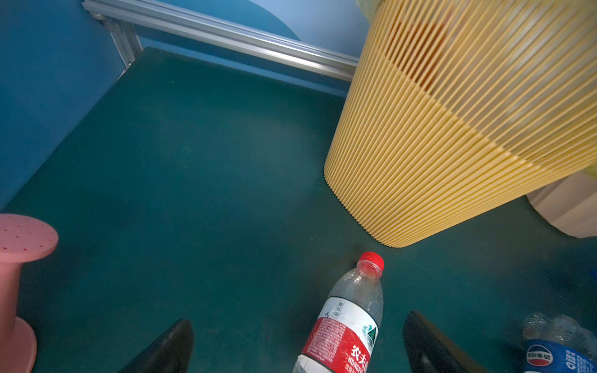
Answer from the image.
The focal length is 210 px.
- Give the depth of pixel (237, 194) relative to the camera. Measure in m.
= 0.319
- Of the two, pixel (379, 228) and pixel (502, 171), which one is farther back?
= pixel (379, 228)
- Depth estimate for pixel (455, 241), please. Measure in m.
= 0.362
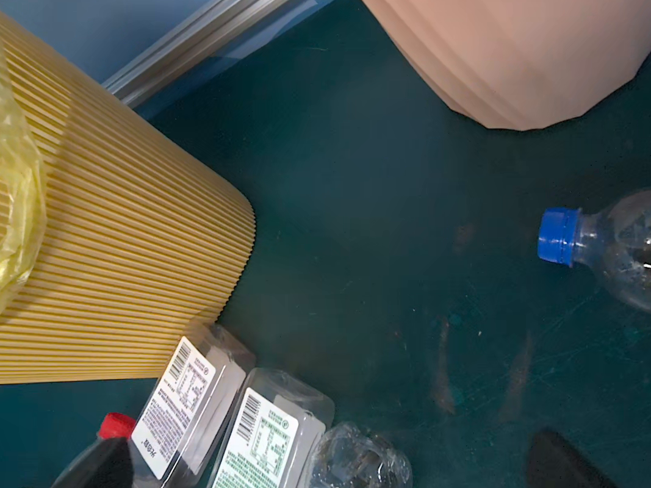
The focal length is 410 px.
- Give the depth of pixel (553, 203) relative to the camera. Measure in m.
= 0.278
- Of the two, pixel (222, 2) and pixel (506, 248), which one is farther back?
= pixel (222, 2)
- Depth estimate for pixel (246, 321), please. Measure in m.
= 0.385
